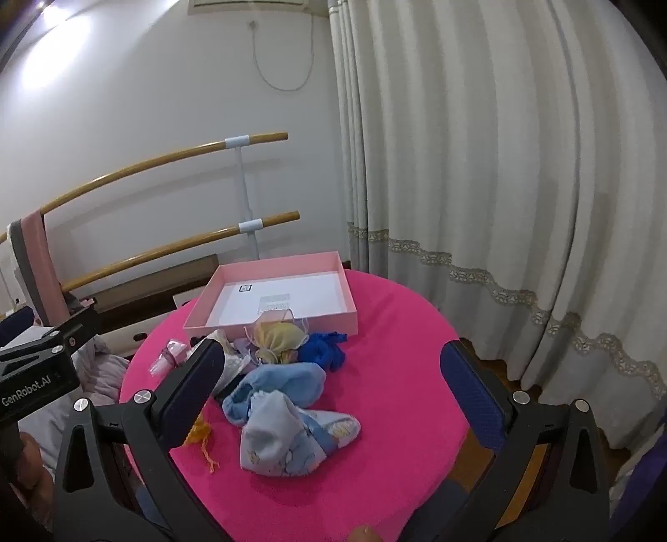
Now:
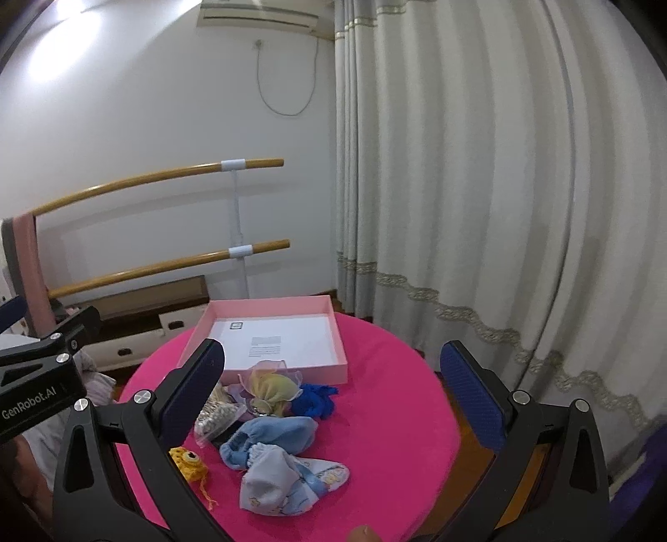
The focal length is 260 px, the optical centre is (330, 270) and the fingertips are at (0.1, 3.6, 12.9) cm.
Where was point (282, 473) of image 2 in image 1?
[283, 421]
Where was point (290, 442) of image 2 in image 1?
[296, 392]
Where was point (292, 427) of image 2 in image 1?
[297, 373]
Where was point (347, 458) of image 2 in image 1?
[359, 410]
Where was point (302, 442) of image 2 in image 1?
[309, 392]
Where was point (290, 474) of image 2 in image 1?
[293, 423]
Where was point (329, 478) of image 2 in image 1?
[338, 430]
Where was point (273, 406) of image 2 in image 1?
[279, 356]
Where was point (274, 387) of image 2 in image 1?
[279, 335]
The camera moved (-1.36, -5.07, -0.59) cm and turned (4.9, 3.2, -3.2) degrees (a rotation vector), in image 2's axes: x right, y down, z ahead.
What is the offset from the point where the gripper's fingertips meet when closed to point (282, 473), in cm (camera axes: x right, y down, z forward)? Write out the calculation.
Match in image 1: (283, 421)
Lens distortion: too large to triangulate
Estimated depth ≈ 19.6 cm
Right of the camera ≈ -4.8 cm
Down from the camera ≈ 20.3 cm
From the fingertips = (right, down, depth) - fingertips = (-4.8, 20.3, 19.6) - (0.1, 3.6, 12.9) = (-4.9, 16.7, 6.7) cm
Between the fingers? no
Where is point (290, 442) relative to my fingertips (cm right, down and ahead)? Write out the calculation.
Match in image 1: (296, 392)
Lens distortion: too large to triangulate
Estimated depth ≈ 26.1 cm
Right of the camera ≈ -4.9 cm
Down from the camera ≈ 21.0 cm
From the fingertips = (right, down, depth) - fingertips = (-4.9, 21.0, 26.1) - (0.1, 3.6, 12.9) = (-5.0, 17.4, 13.2) cm
Between the fingers? no
